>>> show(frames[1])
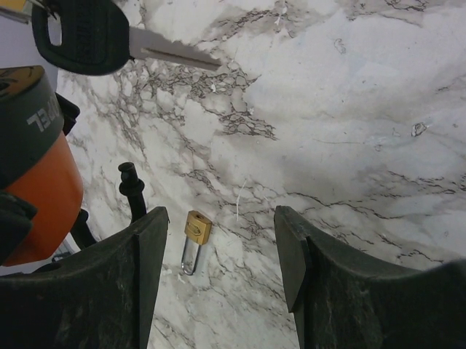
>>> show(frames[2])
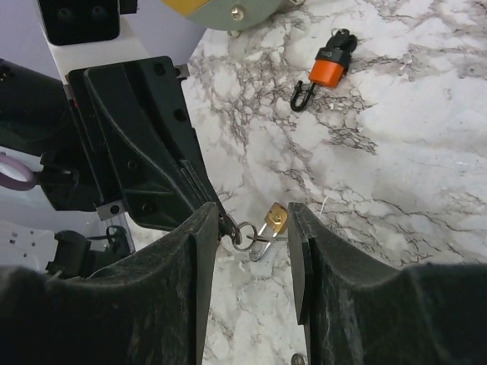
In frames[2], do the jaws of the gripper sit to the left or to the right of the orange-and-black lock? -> left
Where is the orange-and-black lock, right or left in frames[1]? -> left
